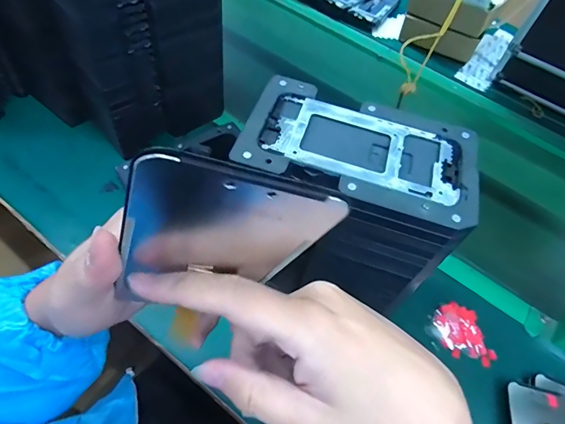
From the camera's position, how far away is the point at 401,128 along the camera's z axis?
33.3cm

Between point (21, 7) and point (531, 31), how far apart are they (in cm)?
79.9

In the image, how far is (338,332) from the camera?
18.1cm

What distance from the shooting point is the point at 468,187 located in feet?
0.981

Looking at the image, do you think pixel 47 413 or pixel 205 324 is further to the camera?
pixel 47 413

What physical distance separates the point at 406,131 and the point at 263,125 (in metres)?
0.124

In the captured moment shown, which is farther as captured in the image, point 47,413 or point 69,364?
point 47,413

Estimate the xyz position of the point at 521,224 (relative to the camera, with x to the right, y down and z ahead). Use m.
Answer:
(0.501, 0.027, 0.813)

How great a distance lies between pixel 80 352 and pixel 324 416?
19.5 centimetres

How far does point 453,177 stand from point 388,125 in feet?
0.229

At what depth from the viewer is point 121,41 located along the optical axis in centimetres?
48.5

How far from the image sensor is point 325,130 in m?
0.326

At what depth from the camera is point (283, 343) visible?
0.583 feet

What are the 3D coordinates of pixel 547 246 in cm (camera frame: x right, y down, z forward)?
(54.0, 7.0, 78.8)

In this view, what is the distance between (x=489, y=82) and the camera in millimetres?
826

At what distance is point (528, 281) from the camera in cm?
81.1

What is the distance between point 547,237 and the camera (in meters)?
0.787

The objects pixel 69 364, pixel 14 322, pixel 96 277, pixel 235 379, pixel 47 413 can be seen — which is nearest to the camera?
pixel 96 277

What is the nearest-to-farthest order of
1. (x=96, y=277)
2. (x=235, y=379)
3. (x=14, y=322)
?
(x=96, y=277), (x=235, y=379), (x=14, y=322)

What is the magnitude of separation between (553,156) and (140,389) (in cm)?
83.7

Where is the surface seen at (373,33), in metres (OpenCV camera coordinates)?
(0.208, -0.408, 0.888)

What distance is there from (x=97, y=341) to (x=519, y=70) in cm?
85.1

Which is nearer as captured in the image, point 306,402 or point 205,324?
point 306,402
